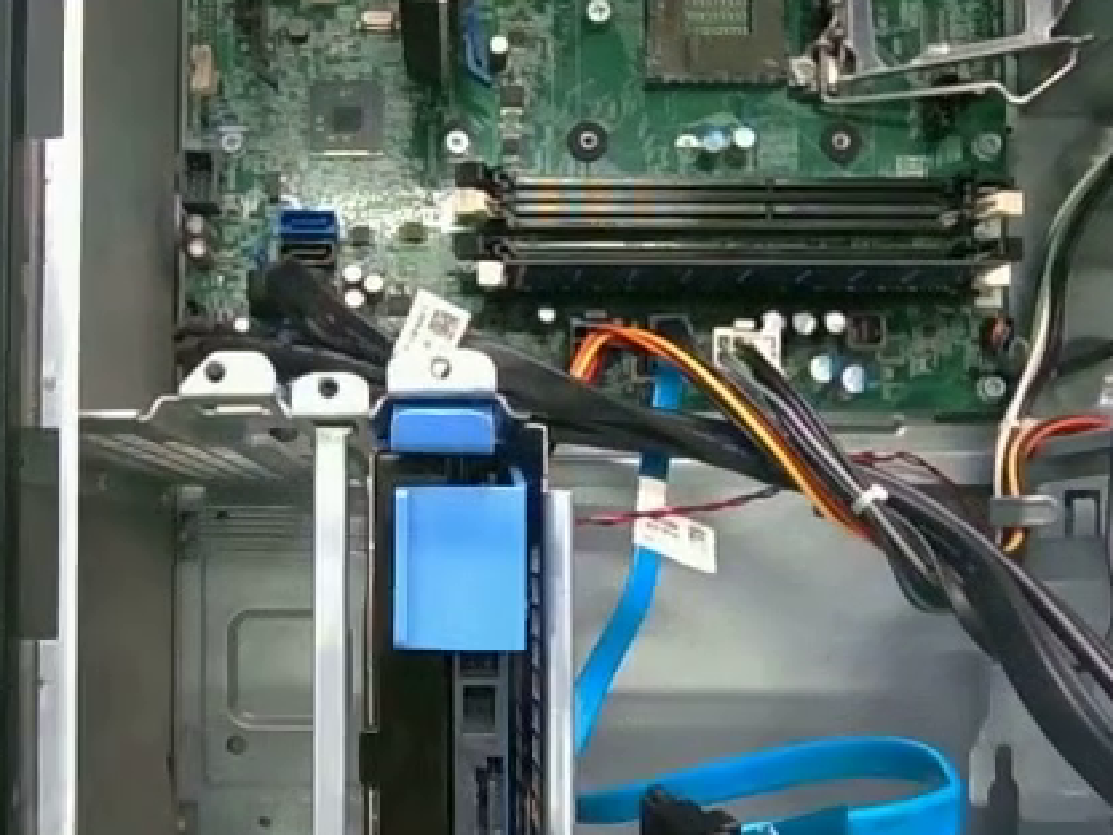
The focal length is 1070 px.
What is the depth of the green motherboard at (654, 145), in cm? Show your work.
True span ~ 24.1 cm
Edge pixels: (188, 141), (1007, 149)
Span in the image = sqrt((1007 - 188)**2 + (149 - 141)**2) = 819 px
Depth = focal length * true span / span in the image = 1070 * 24.1 / 819 = 31.5 cm
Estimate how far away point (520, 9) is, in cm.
31.5
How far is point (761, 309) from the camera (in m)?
0.304
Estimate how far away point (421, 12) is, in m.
0.254
